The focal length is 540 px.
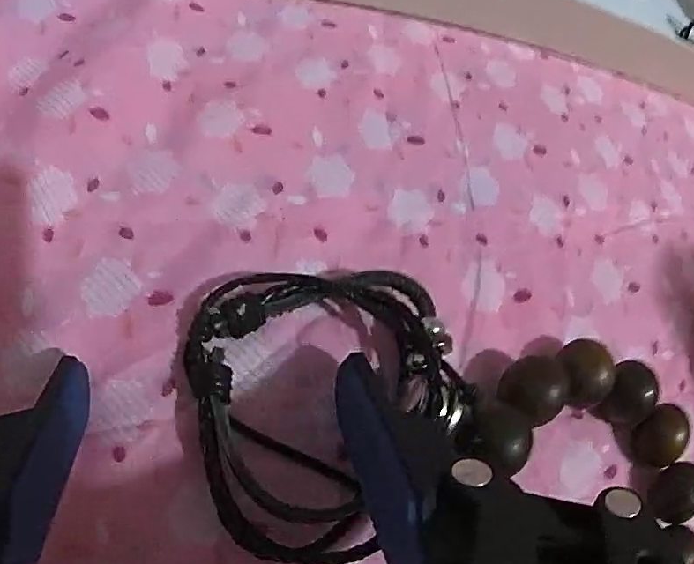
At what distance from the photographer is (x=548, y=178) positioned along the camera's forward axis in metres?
0.189

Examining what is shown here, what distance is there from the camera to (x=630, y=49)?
0.227 metres

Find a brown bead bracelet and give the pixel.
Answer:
[599, 412]

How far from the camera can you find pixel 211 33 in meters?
0.177

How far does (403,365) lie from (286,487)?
1.61 inches

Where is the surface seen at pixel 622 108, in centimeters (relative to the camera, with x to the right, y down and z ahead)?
(13.6, -7.6, 22.8)

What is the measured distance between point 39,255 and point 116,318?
0.027 meters

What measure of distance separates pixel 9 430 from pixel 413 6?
21.2 centimetres

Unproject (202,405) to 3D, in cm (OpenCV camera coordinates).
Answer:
(-3.1, 2.8, 11.7)

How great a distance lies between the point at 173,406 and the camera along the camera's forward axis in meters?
0.119

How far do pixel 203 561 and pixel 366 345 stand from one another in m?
0.067

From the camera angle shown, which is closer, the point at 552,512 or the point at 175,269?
the point at 552,512

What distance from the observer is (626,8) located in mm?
286

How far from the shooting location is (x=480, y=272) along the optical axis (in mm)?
161

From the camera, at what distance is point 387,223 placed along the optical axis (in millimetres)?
160

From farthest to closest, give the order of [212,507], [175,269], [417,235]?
1. [417,235]
2. [175,269]
3. [212,507]

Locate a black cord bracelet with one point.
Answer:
(303, 368)

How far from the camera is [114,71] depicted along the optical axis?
0.155 m

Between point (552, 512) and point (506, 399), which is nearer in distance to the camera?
point (552, 512)
